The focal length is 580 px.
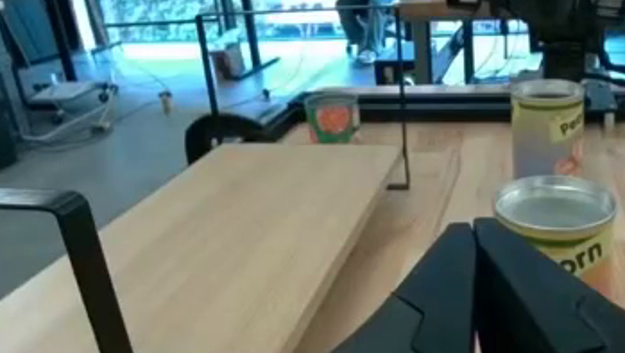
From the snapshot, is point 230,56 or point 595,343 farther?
point 230,56

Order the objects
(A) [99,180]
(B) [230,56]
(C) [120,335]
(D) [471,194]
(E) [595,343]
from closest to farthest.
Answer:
1. (E) [595,343]
2. (C) [120,335]
3. (D) [471,194]
4. (A) [99,180]
5. (B) [230,56]

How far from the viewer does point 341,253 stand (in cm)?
40.5

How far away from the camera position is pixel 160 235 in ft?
1.534

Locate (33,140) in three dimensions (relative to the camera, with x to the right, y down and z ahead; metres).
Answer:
(-1.539, -0.209, 3.549)

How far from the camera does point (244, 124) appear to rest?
2.355 ft

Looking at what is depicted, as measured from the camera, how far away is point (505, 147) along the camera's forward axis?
0.641m

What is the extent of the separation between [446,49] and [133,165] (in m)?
1.681

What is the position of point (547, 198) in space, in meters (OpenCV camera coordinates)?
(0.133, 0.013, 0.314)

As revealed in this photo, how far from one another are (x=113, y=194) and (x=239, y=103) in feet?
3.554

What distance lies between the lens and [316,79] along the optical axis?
3765mm

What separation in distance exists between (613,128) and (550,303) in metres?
0.683

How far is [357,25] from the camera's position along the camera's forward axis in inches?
151.63

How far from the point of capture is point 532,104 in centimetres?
48.0

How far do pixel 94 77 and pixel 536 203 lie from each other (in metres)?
4.588

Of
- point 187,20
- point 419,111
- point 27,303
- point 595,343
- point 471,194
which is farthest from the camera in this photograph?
point 187,20

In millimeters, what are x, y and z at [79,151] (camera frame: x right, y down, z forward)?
(-1250, -145, 3431)

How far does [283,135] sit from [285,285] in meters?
0.423

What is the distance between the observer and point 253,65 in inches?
165.48

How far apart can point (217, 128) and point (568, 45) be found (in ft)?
1.428

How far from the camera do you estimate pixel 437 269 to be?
8.2 cm

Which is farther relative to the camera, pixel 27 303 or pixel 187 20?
pixel 187 20
